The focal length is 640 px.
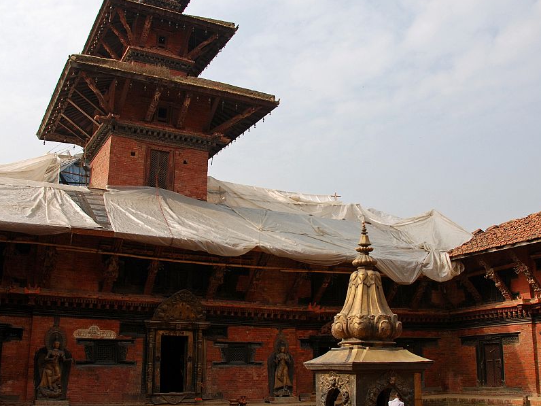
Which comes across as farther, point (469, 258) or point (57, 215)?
point (469, 258)

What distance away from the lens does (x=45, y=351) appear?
15.9 metres

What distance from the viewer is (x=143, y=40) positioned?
2218 centimetres

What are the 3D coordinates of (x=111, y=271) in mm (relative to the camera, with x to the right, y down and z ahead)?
(-4047, 1733, 16570)

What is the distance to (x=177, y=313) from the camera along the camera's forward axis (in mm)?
17540

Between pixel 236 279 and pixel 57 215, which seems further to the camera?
pixel 236 279

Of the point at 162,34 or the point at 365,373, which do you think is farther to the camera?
the point at 162,34

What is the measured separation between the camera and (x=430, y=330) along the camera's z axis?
21.2 m

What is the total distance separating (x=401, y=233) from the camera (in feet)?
76.7

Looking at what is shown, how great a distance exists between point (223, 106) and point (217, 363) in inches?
323

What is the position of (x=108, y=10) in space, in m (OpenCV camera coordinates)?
(-5.36, -6.38, 21.71)

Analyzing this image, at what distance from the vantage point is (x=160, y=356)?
17580mm

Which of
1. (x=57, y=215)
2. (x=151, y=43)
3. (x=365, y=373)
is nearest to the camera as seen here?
(x=365, y=373)

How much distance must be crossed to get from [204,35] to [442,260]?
1147cm

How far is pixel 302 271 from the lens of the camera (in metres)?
18.7

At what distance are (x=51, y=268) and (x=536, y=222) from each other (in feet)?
44.4

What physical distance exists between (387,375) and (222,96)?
41.7 feet

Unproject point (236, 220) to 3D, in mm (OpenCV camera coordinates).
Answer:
(-1001, 501, 18931)

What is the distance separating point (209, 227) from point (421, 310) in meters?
8.02

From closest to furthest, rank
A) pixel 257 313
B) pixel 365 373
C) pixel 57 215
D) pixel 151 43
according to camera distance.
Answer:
pixel 365 373, pixel 57 215, pixel 257 313, pixel 151 43

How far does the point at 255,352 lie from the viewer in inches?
724

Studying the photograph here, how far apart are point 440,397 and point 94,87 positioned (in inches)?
548

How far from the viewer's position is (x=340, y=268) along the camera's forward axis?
62.5 feet
